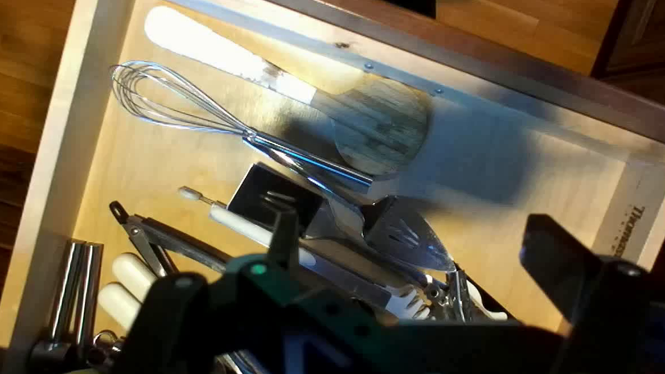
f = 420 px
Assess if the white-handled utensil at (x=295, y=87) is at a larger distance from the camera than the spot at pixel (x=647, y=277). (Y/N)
Y.
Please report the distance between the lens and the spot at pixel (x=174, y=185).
Approx. 17.6 inches.
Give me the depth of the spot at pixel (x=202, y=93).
Approx. 17.1 inches.
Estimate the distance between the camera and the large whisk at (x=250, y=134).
Approx. 17.2 inches.
